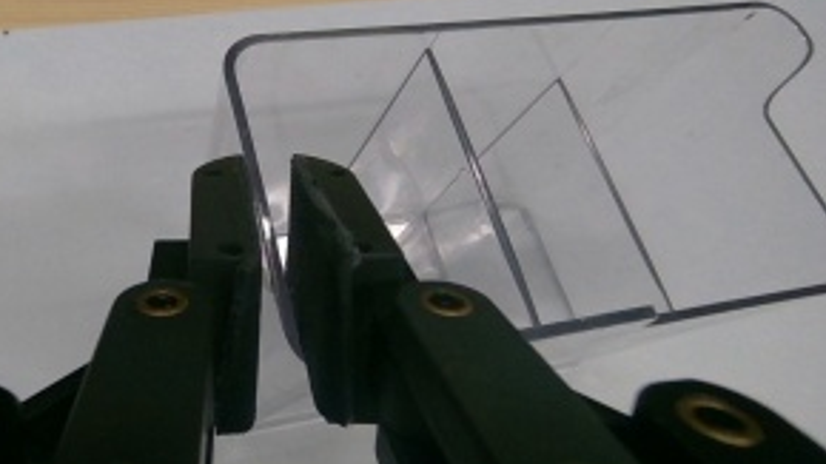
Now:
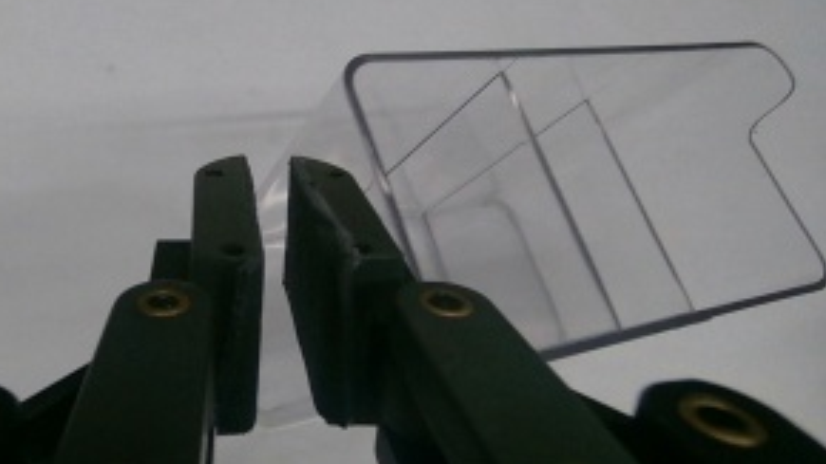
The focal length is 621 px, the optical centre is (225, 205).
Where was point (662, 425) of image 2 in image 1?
on the gripper
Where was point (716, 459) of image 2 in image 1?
on the gripper
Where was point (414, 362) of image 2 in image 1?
on the gripper
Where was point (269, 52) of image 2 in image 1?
[550, 211]
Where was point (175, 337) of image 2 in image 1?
on the gripper
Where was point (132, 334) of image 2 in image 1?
on the gripper
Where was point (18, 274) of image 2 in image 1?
out of view
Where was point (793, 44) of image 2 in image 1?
out of view
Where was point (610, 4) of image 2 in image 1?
out of view
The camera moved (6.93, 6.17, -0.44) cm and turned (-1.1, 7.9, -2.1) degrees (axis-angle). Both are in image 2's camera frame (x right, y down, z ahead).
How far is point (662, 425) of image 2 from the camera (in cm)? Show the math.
Match in image 1: it moves with the camera, so can't triangulate
Depth by eye ≈ 6.0 cm
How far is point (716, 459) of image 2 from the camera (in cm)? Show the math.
Match in image 1: it moves with the camera, so can't triangulate
Depth by eye ≈ 5.6 cm
